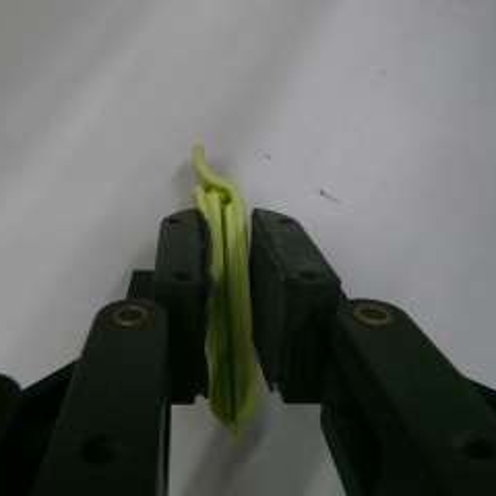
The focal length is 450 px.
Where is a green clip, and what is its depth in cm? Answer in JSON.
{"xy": [228, 311], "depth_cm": 9.4}
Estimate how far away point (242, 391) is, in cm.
9.5
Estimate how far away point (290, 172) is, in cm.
12.2
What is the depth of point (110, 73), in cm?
13.4
